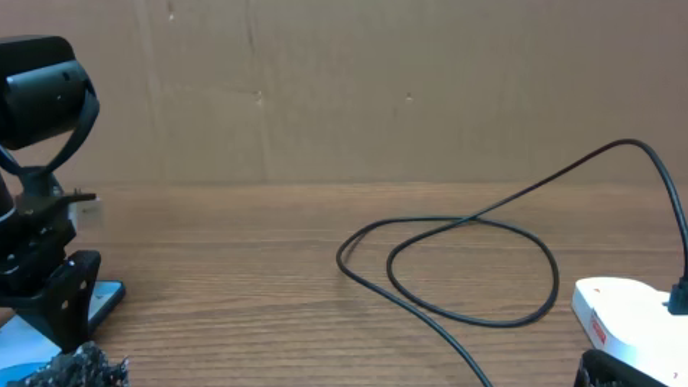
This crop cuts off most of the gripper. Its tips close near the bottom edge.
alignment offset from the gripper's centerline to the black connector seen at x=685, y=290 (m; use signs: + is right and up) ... (0.213, -0.103)
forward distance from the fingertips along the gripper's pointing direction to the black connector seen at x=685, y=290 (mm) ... 174
